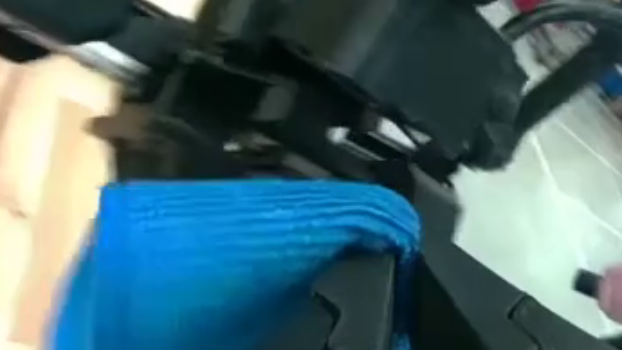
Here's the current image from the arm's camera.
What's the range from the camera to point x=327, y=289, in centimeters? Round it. 8
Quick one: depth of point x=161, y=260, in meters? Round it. 0.09
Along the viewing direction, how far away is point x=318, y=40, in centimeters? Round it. 15
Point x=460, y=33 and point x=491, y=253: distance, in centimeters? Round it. 277
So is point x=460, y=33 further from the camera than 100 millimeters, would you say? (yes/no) yes
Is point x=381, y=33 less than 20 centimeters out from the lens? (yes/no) yes
